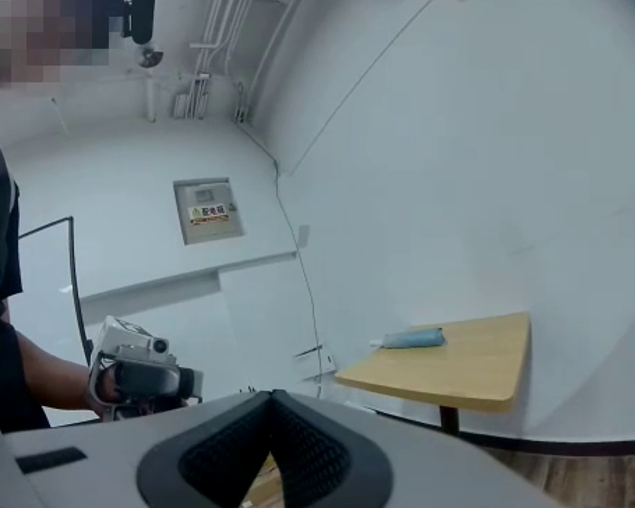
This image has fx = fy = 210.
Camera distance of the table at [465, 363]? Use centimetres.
Around 53.4 centimetres.
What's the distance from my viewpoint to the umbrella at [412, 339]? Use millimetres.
Around 819 millimetres.
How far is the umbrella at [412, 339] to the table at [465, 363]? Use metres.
Around 0.292 metres.
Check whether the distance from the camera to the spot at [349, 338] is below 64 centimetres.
No.
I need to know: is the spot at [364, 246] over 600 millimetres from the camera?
Yes.
